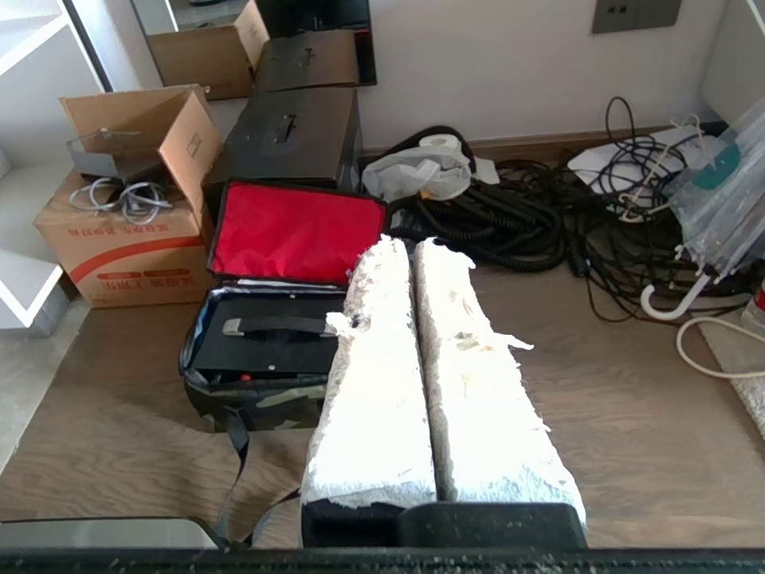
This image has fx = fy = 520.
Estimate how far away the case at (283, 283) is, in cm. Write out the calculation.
Actual size ≈ 41.5 cm
Edges: (247, 426), (308, 188)
Size in pixels = √((308 − 247)² + (426 − 188)²) = 246 px
Depth = focal length × actual size / size in pixels = 520 × 41.5 / 246 = 87.7 cm
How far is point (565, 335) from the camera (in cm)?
92.1
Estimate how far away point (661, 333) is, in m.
0.900
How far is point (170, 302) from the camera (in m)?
1.080
